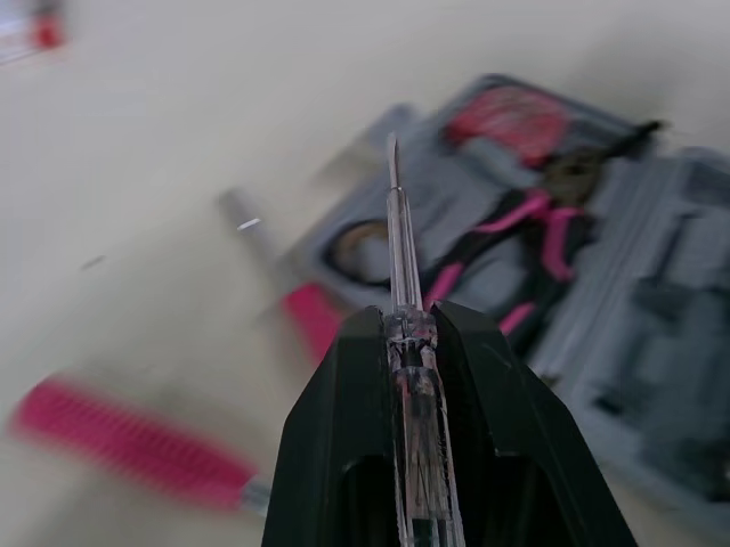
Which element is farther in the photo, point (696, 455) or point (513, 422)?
point (696, 455)

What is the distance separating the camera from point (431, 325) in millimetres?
92

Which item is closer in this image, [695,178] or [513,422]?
[513,422]

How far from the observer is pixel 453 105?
0.916 feet

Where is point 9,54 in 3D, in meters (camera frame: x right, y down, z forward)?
(-0.279, -0.175, 0.345)

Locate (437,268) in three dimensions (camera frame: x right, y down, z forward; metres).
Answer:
(0.033, -0.004, 0.209)

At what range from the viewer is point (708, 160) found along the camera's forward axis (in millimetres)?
249

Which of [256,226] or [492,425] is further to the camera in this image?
[256,226]

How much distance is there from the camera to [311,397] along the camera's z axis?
0.07m

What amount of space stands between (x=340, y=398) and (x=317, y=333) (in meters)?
0.13

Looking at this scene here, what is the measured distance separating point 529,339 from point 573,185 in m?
0.10

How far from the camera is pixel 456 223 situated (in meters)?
0.23

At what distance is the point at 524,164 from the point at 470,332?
0.664ft

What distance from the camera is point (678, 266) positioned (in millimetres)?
216

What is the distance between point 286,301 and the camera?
206 millimetres

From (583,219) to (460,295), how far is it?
0.08 metres

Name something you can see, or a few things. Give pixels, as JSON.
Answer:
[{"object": "clear-handled screwdriver", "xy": [394, 228]}]

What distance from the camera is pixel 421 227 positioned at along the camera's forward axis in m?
0.23
